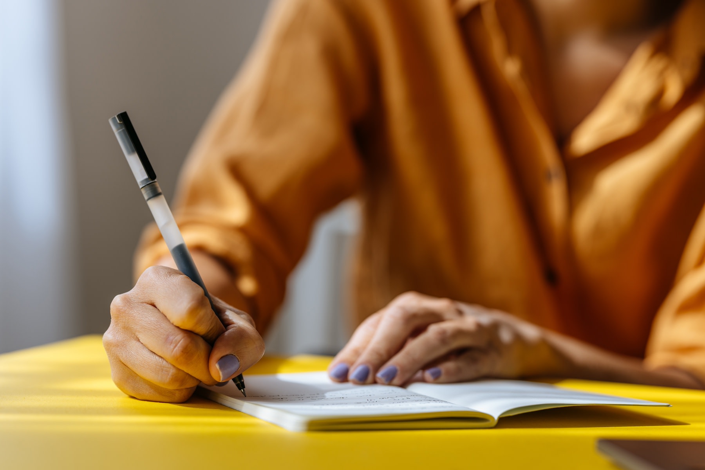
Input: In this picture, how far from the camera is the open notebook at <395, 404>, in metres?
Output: I'd estimate 0.383 m.
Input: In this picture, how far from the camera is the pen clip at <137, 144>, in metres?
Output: I'd estimate 0.403 m.
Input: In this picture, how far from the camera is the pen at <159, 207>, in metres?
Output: I'd estimate 0.406 m.
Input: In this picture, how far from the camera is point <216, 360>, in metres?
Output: I'd estimate 0.378 m.
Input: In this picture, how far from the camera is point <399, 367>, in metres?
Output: I'd estimate 0.448 m.
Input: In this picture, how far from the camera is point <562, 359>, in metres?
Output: I'd estimate 0.551 m.
